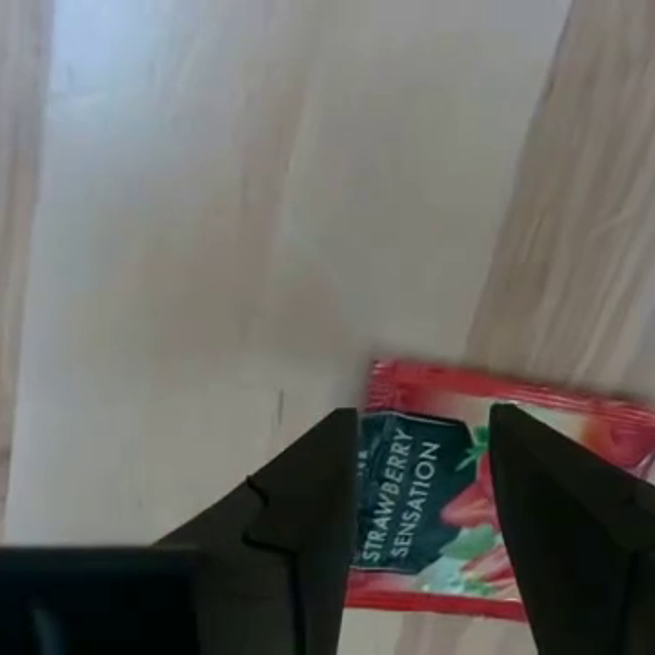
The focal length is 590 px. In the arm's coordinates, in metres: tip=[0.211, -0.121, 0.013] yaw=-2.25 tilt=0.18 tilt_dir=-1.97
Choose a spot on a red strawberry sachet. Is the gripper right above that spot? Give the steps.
Red strawberry sachet: pixel (430, 566)
Spot straight below the gripper: (403, 390)
Offset right in the picture ~ 0.008 m
Offset up in the picture ~ -0.049 m
Picture right, in the arm's axes = (cos(yaw), sin(yaw)) = (cos(-2.25), sin(-2.25)) = (-0.628, -0.778)
Picture up, in the arm's axes = (-sin(yaw), cos(yaw)) = (0.778, -0.628)
Move = offset right * picture right + offset up * picture up = 0.008 * (-0.628, -0.778) + (-0.049) * (0.778, -0.628) = (-0.043, 0.025) m
Target = tip + move = (0.211, -0.121) + (-0.043, 0.025) = (0.168, -0.096) m
Distance to move = sqrt((-0.043)**2 + 0.025**2) = 0.050 m
Lined up (within 0.02 m)? 0.050 >= 0.02, so no
